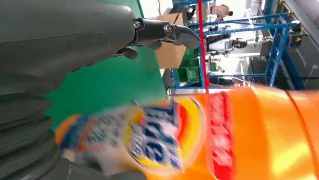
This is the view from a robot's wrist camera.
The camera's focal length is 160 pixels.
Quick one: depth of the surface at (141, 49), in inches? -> Seen from the camera, the surface at (141, 49) lies at a depth of 26.1 in.
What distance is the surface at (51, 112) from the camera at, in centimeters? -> The surface at (51, 112) is at a depth of 30.3 cm.
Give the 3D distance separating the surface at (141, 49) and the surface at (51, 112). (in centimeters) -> The segment joining the surface at (141, 49) and the surface at (51, 112) has a length of 43.5 cm.
